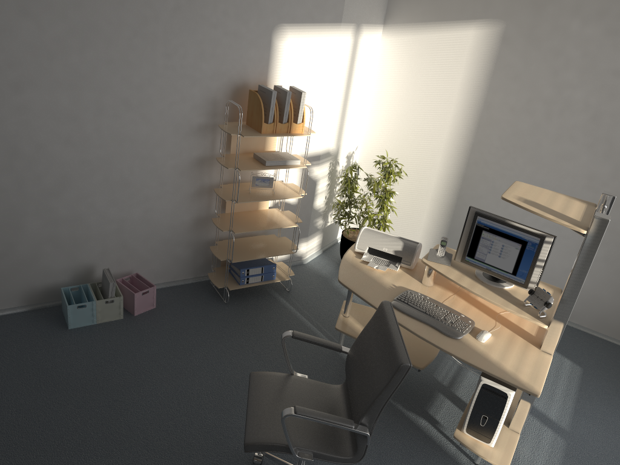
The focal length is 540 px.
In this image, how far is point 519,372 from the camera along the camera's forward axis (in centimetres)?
280

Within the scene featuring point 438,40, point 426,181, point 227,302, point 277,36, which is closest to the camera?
point 277,36

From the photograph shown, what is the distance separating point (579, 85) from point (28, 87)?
3919mm

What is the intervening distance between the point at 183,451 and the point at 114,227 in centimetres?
175

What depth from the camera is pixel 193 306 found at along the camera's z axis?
4.18 meters

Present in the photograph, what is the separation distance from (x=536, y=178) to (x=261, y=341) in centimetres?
266

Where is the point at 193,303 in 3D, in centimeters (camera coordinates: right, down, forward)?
(-92, 56, 423)

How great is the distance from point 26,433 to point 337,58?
335 cm

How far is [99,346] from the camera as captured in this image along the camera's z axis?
361 centimetres

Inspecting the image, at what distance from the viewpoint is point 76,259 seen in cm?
390

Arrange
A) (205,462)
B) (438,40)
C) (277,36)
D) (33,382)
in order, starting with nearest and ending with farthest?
1. (205,462)
2. (33,382)
3. (277,36)
4. (438,40)

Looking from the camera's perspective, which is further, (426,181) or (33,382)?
(426,181)

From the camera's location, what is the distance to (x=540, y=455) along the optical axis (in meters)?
3.29

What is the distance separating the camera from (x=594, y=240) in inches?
106

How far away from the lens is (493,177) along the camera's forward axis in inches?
186

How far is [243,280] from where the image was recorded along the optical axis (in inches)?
169

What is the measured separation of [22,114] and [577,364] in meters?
4.35

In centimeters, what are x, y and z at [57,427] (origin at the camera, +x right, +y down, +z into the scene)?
(-139, 108, 296)

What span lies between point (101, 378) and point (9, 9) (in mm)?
2227

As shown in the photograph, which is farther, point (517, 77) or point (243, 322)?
point (517, 77)

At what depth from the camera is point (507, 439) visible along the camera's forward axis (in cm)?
318

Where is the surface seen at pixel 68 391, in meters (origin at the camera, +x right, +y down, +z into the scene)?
(-1.44, 0.95, 3.21)

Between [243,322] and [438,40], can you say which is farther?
[438,40]
